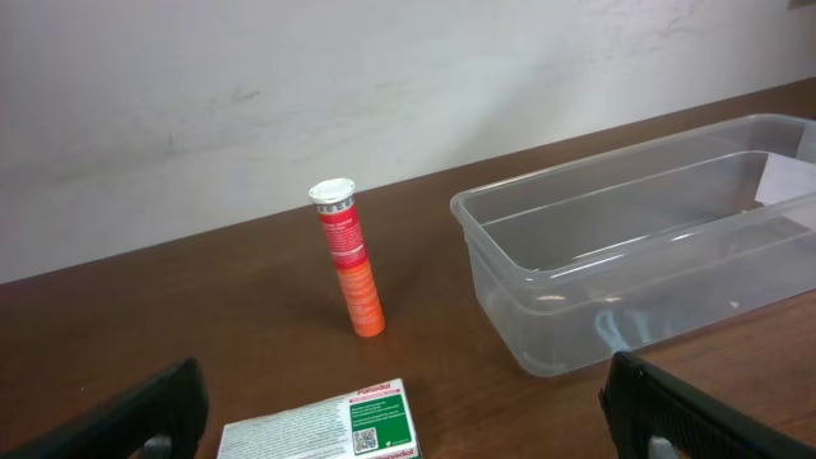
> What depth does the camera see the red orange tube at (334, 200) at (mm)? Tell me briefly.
The red orange tube at (334, 200) sits 291 mm from the camera.
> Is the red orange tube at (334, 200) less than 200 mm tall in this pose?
Yes.
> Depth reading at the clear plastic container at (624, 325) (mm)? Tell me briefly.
Measured from the camera, the clear plastic container at (624, 325) is 270 mm away.
